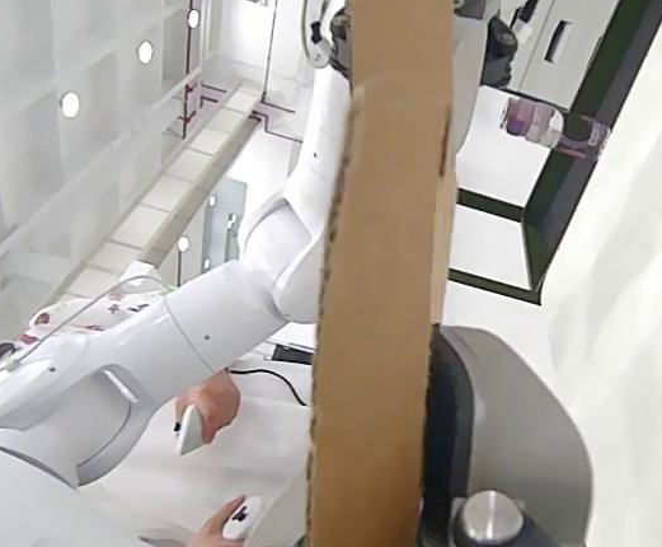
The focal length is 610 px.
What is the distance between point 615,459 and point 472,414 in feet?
1.434

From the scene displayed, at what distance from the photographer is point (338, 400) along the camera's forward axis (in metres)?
0.081

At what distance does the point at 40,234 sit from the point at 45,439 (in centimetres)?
632.5

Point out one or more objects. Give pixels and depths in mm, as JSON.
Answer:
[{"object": "sheet", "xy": [385, 297], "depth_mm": 85}]

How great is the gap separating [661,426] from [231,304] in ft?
1.377

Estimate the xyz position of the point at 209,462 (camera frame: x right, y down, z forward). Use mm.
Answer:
(-186, 280, 913)

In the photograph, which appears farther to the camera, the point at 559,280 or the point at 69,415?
the point at 559,280

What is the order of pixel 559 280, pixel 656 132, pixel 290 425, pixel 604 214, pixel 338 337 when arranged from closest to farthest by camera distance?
pixel 338 337 < pixel 656 132 < pixel 604 214 < pixel 559 280 < pixel 290 425

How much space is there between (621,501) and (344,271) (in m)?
0.445

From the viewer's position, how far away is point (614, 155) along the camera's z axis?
2.029 ft

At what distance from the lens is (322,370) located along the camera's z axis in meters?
0.081

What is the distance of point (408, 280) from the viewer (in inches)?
3.43

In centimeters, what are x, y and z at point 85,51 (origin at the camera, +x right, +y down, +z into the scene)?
(-227.2, -204.8, 636.9)

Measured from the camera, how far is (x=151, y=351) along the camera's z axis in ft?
2.061

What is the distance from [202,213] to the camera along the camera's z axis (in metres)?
6.987

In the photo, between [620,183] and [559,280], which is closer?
[620,183]

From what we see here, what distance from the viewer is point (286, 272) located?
2.018 ft

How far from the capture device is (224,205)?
22.852ft
